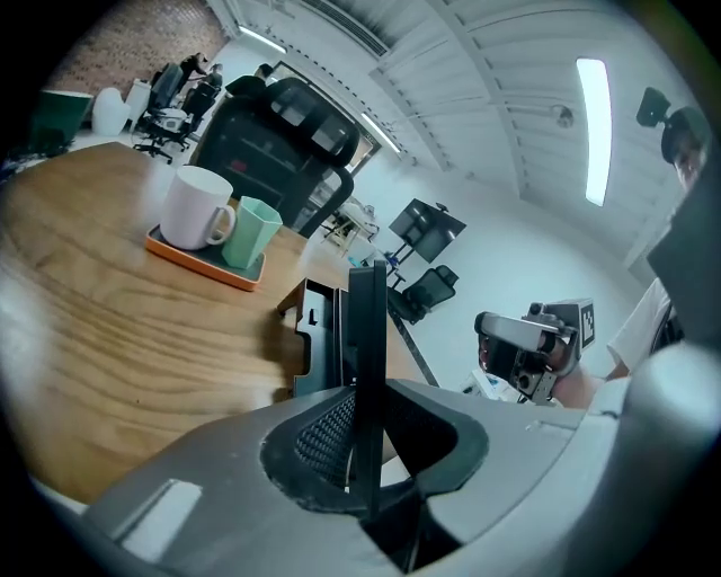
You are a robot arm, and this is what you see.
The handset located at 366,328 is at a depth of 0.098 m.
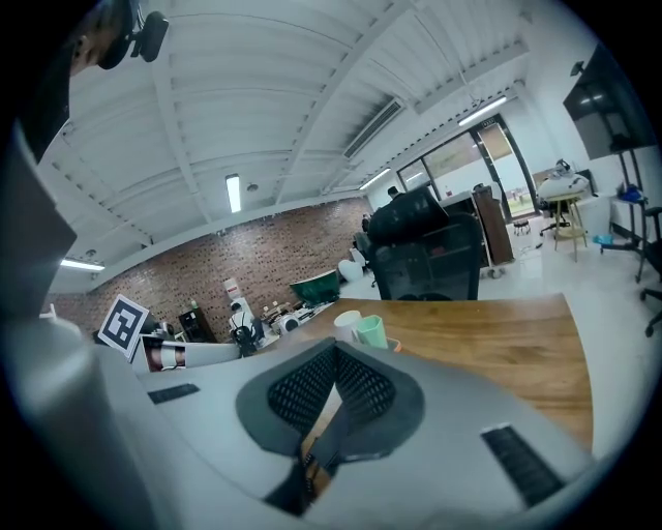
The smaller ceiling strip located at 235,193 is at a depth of 2.016 m.
